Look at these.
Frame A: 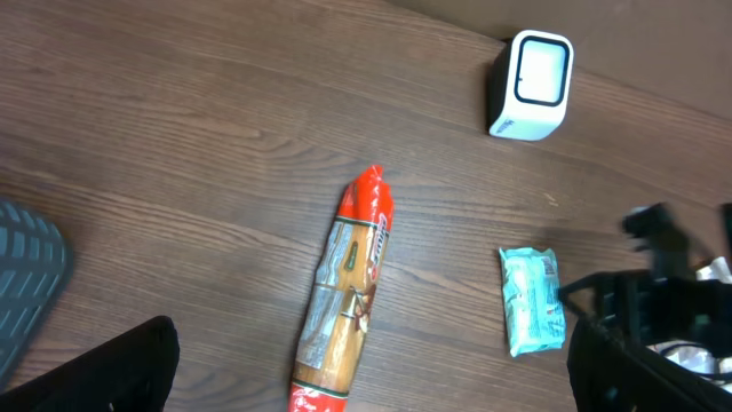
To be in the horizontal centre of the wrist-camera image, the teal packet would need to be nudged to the left.
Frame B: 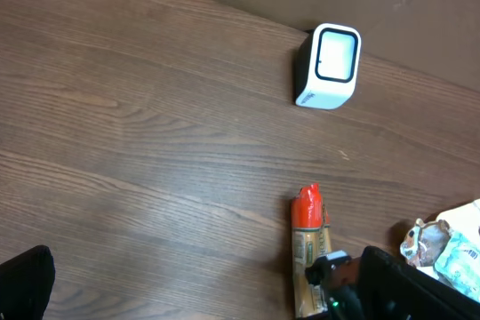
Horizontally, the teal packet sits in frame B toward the right.
